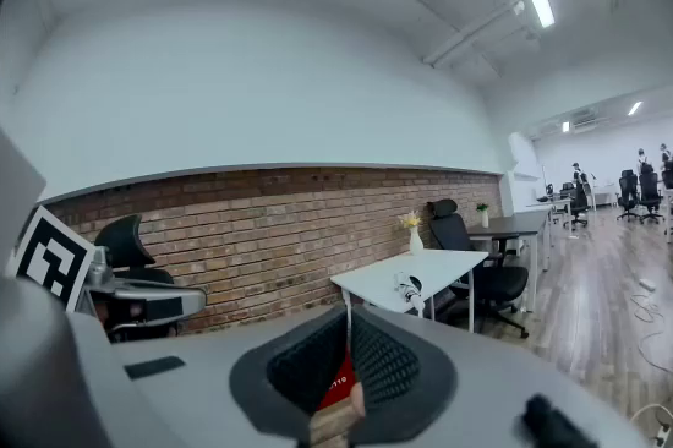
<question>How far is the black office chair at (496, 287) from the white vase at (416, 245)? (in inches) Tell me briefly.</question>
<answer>The distance is about 25 in.</answer>
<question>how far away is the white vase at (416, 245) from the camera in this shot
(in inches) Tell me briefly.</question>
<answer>50 in.</answer>
